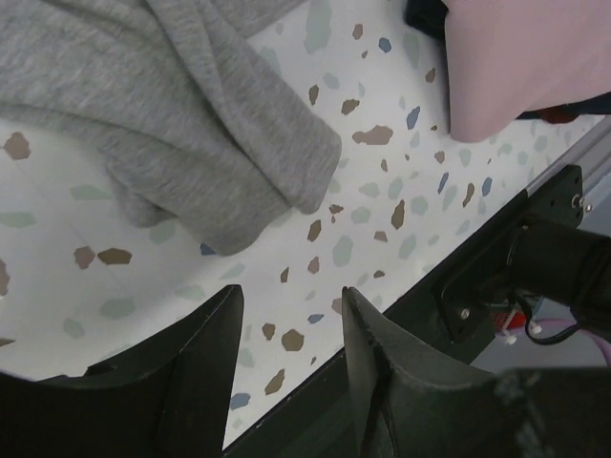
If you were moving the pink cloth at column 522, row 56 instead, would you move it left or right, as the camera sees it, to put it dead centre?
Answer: left
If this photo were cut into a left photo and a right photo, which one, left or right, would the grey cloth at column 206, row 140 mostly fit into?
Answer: left
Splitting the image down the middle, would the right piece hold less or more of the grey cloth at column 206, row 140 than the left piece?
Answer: less
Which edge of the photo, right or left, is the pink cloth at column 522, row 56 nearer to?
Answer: right
